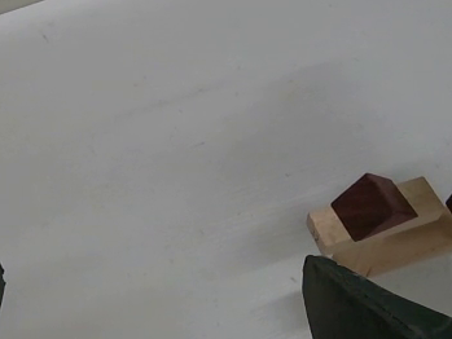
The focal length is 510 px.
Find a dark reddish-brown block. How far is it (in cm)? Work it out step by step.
Location: (373, 205)
Endpoints: (344, 226), (399, 190)
Span in the image = √((399 - 344)² + (226 - 190)²) = 66 px
Real span ≈ 3.8 cm
Depth = focal length · real span / span in the image = 510 · 3.8 / 66 = 29.4 cm
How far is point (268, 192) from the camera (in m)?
0.415
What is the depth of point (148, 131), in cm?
46.4
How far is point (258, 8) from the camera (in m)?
0.529
